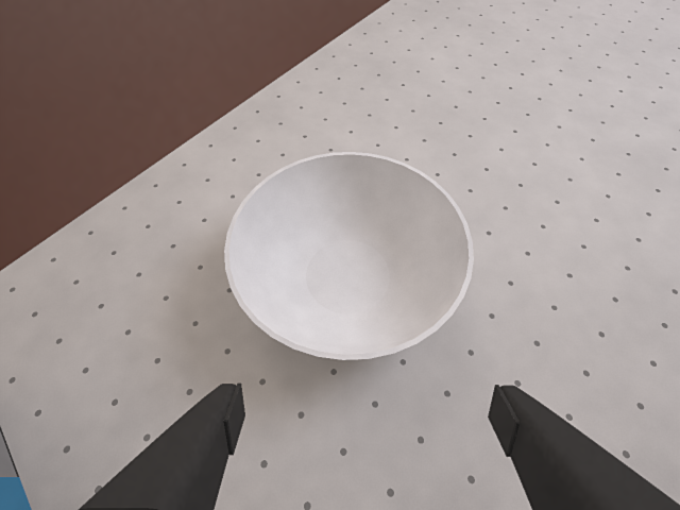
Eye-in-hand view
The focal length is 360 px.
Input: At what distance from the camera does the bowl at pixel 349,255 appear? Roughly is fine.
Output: ~29 cm
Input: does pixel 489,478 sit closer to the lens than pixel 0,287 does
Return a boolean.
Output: True
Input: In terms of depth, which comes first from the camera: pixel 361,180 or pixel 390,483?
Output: Pixel 390,483
